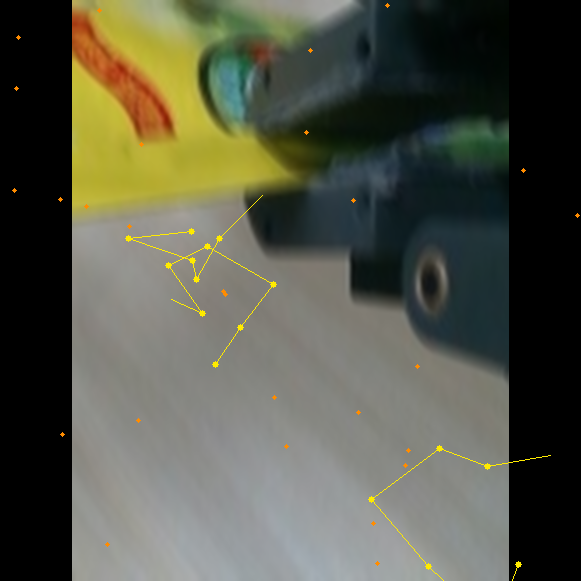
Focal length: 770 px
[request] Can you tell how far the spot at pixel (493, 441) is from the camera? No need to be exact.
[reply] 166 millimetres.
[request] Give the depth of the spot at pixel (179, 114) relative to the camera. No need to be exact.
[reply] 115 millimetres.
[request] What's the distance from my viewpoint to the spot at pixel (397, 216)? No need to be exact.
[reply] 82 millimetres.
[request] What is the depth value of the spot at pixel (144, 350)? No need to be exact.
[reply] 241 millimetres.
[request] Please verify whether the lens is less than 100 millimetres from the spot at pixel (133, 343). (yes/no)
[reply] No.
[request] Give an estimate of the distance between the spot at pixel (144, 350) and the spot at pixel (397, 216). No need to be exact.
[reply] 171 millimetres.
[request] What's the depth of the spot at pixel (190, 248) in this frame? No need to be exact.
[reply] 247 millimetres.
